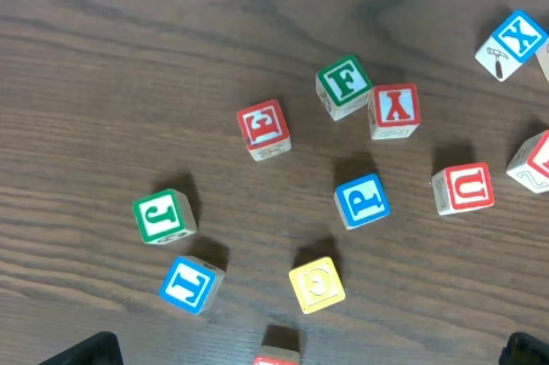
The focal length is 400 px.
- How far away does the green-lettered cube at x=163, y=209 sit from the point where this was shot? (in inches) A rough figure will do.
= 10
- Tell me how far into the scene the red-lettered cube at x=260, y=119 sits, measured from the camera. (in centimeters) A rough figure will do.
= 27
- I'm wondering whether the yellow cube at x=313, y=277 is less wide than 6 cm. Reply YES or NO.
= YES
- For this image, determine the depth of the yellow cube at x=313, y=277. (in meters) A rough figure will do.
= 0.26
